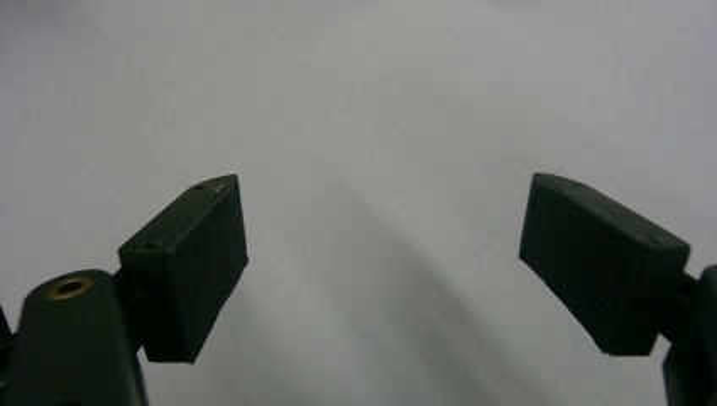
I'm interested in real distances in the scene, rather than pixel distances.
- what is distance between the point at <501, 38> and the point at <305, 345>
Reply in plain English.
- Best guess: 189 millimeters.
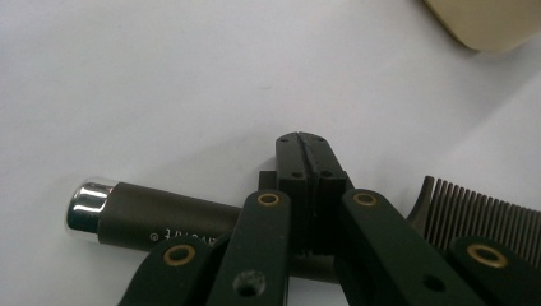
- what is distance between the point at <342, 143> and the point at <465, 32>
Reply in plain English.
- Best guess: 91 millimeters.
